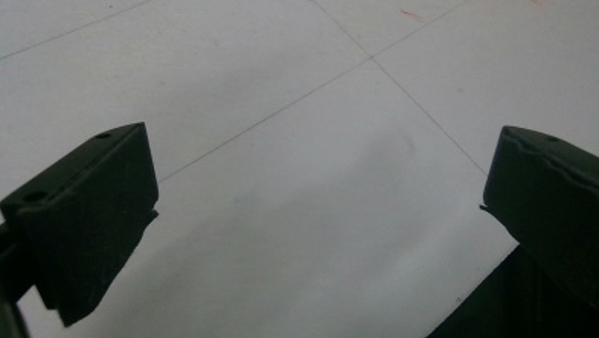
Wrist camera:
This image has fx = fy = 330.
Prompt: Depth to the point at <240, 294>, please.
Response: 12.2 centimetres, roughly.

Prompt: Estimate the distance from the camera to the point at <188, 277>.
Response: Close to 12.2 centimetres.

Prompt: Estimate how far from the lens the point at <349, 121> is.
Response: Close to 15.5 centimetres.

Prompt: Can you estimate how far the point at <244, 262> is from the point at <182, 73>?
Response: Just about 9.3 centimetres.

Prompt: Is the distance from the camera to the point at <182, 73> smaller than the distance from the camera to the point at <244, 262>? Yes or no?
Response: no

